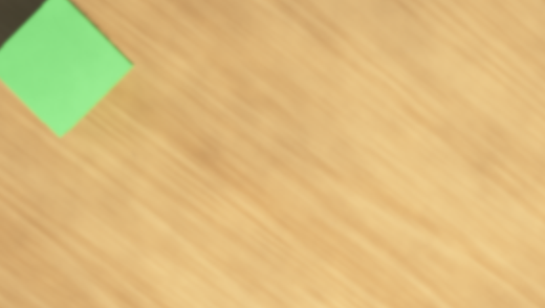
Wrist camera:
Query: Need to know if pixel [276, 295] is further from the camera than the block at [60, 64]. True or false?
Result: True
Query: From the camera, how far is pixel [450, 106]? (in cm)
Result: 46.1cm from the camera.
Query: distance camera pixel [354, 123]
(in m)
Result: 0.454m.
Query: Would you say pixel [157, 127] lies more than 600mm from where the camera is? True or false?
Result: False
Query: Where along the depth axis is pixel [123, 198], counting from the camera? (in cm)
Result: 43.9cm.
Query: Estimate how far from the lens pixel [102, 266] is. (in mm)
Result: Its depth is about 442mm.
